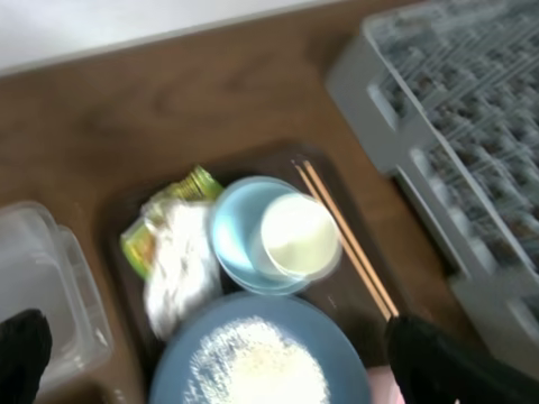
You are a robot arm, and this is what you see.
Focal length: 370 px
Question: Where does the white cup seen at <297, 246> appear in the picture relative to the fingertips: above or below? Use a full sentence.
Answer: The white cup seen at <297, 246> appears above the fingertips in the picture.

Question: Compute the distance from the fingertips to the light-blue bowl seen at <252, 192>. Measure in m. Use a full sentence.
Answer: The distance separating the light-blue bowl seen at <252, 192> from the fingertips is 0.310 m.

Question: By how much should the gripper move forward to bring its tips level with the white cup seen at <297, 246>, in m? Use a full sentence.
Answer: Depth-wise, along the approach, the white cup seen at <297, 246> lies in front of the fingers by 0.219 m.

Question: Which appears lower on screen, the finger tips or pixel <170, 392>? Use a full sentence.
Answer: In the image, pixel <170, 392> appears lower than the finger tips.

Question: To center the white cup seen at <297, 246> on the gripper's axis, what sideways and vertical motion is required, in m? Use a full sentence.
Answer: Aligning the claw with the white cup seen at <297, 246> in the gripper's own frame takes 0.073 m to the right and 0.115 m down.

